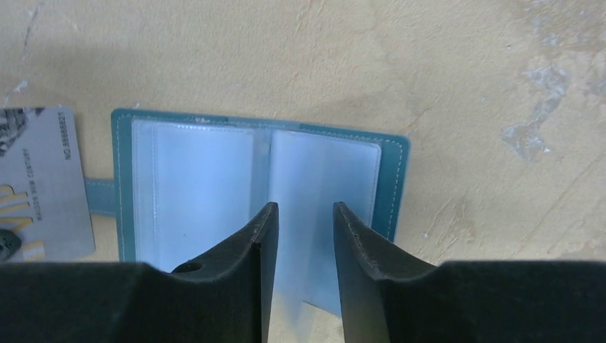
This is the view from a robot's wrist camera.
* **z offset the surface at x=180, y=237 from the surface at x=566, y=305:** 5.9 inches.
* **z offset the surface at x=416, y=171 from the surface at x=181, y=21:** 1.3 inches.
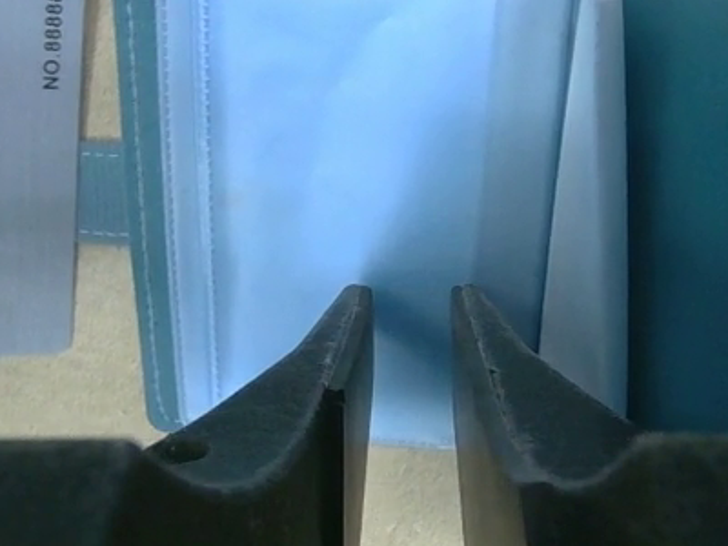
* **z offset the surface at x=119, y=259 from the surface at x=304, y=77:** 1.1 inches.
